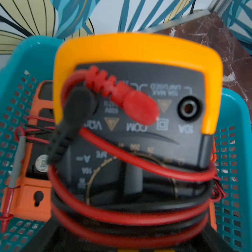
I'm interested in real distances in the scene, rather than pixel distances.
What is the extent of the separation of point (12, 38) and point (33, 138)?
205 mm

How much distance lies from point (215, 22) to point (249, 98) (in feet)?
0.798

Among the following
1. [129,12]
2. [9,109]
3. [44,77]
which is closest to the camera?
[9,109]

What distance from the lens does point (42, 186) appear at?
0.178 meters

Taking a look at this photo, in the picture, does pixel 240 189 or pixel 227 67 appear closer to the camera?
pixel 240 189

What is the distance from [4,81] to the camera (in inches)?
7.01

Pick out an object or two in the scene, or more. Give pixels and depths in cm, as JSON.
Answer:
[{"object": "yellow multimeter", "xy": [137, 53], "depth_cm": 5.6}]

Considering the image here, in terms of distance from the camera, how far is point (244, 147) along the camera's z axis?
0.211m

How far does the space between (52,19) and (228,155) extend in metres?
0.381

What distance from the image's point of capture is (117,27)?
361 millimetres

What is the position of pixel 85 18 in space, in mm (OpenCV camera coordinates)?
(-86, -211, 300)

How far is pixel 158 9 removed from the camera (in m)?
0.380

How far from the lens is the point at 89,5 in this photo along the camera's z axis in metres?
0.285

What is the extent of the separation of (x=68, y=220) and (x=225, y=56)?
1.676 ft

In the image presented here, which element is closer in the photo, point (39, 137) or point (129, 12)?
point (39, 137)

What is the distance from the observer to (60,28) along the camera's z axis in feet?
0.955

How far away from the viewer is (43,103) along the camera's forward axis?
19.0 cm

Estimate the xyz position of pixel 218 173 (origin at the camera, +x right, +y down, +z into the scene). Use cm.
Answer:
(15.1, 7.3, 23.7)
